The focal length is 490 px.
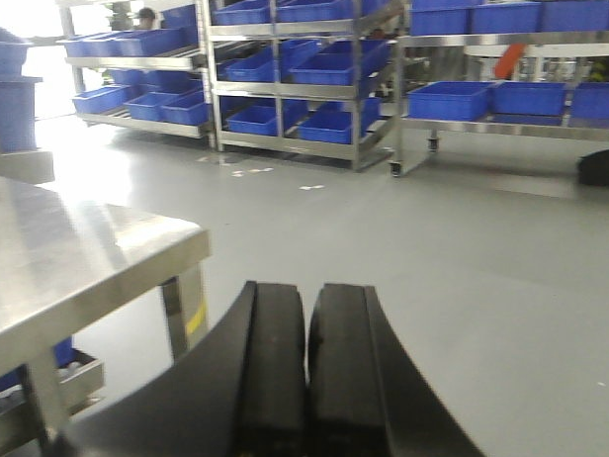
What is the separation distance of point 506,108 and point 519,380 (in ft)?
6.89

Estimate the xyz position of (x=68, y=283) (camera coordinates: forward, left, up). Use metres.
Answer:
(0.454, 0.218, -0.051)

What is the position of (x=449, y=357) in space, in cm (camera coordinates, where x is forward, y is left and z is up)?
(149.9, -43.0, -38.4)

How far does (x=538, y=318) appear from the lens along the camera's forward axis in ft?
5.46

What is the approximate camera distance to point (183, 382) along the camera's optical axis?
8.1 centimetres

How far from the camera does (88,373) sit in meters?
1.17

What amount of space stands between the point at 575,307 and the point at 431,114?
159.0 cm

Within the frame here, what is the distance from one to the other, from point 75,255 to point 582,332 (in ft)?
5.16

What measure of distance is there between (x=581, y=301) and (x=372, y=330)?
1915mm

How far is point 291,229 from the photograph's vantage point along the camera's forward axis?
8.039 ft

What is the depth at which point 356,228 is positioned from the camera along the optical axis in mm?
2417

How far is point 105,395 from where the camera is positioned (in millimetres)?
1448

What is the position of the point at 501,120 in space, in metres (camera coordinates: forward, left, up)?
(2.856, -1.134, 0.626)

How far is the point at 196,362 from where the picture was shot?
0.287 ft

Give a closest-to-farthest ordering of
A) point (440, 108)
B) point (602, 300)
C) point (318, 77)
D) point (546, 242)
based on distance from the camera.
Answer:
1. point (602, 300)
2. point (546, 242)
3. point (440, 108)
4. point (318, 77)

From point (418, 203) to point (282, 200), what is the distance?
0.77 m

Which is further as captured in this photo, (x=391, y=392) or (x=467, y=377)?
(x=467, y=377)

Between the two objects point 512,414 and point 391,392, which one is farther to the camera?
point 512,414

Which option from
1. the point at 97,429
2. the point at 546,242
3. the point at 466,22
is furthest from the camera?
the point at 466,22

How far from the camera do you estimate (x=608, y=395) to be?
1334mm

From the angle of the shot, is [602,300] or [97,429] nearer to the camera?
[97,429]

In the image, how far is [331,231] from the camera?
7.859 ft

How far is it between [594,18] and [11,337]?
113.65 inches
